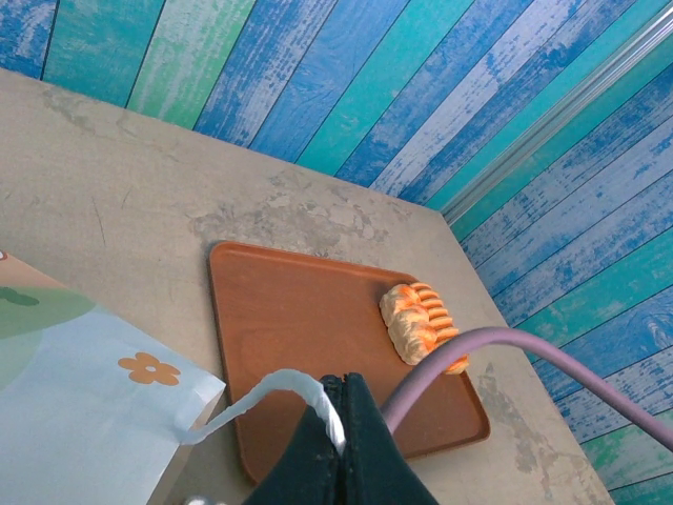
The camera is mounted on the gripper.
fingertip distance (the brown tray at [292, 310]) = 15.4 in
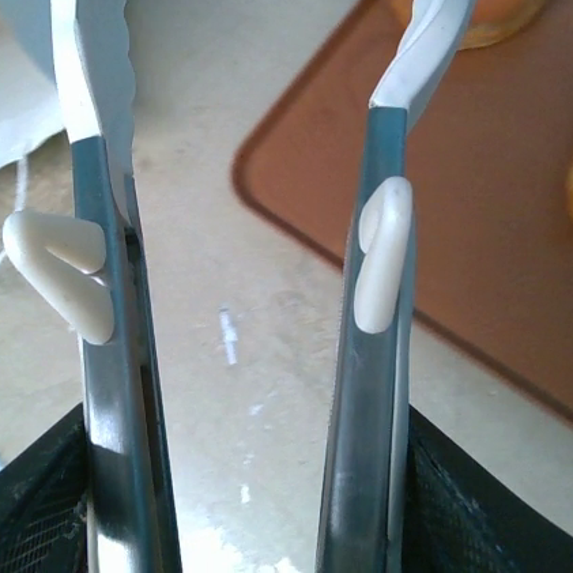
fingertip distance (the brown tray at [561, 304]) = 9.3 in
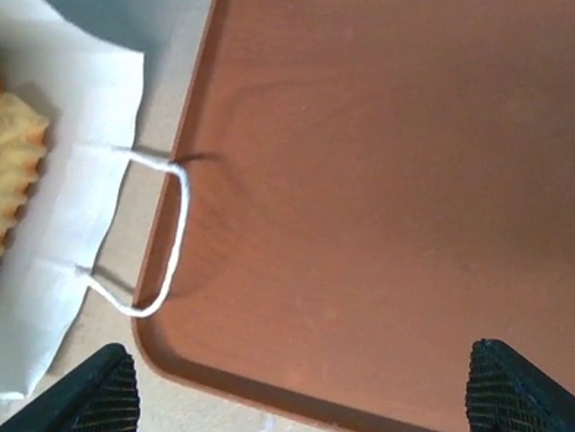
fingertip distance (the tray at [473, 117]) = 7.4 in
